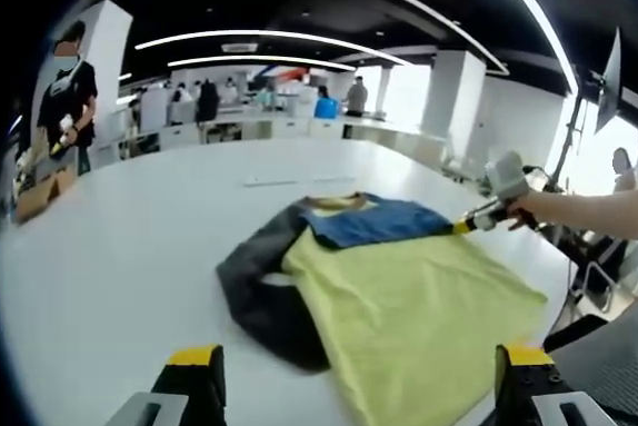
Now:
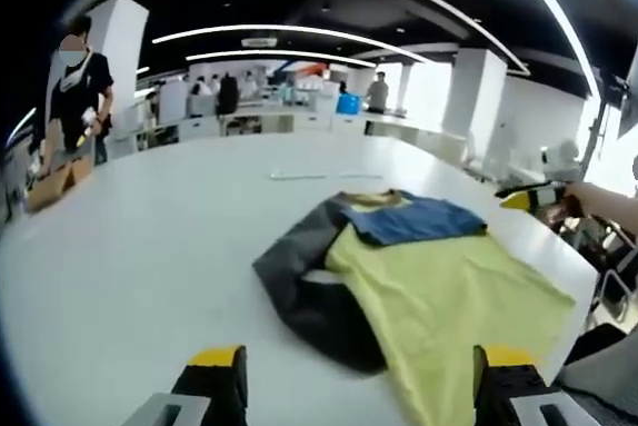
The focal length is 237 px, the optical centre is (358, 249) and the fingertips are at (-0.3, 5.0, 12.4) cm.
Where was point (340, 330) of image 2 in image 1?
[289, 331]
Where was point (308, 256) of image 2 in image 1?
[264, 260]
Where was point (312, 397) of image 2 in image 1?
[261, 395]
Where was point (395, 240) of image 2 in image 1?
[352, 243]
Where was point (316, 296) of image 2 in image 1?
[269, 298]
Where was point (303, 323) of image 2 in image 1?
[255, 324]
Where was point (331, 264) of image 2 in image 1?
[286, 267]
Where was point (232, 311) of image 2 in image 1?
[195, 315]
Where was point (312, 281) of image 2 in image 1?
[268, 284]
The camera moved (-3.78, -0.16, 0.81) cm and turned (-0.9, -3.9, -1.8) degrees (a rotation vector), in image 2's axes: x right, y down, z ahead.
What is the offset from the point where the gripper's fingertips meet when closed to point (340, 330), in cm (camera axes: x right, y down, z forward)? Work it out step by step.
Same point in image 1: (289, 331)
Lens distortion: too large to triangulate
Depth by eye: about 20.7 cm
Right of the camera: about -1.6 cm
Down from the camera: about 7.4 cm
Offset = (right, down, depth) - fingertips = (-1.6, 7.4, 20.7) - (-0.3, 5.0, 12.4) = (-1.3, 2.4, 8.3) cm
Would closing now pinch that exact spot? no
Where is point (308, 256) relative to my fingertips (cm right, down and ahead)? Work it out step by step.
Same point in image 1: (264, 260)
Lens distortion: too large to triangulate
Depth by eye: about 26.1 cm
Right of the camera = (x - centre x) * depth / focal length = (308 - 358) * 26.1 / 237 = -5.5 cm
Down from the camera = (y - centre y) * depth / focal length = (256 - 249) * 26.1 / 237 = 0.8 cm
Offset = (right, down, depth) - fingertips = (-5.5, 0.8, 26.1) - (-0.3, 5.0, 12.4) = (-5.2, -4.2, 13.7) cm
Would closing now pinch that exact spot? no
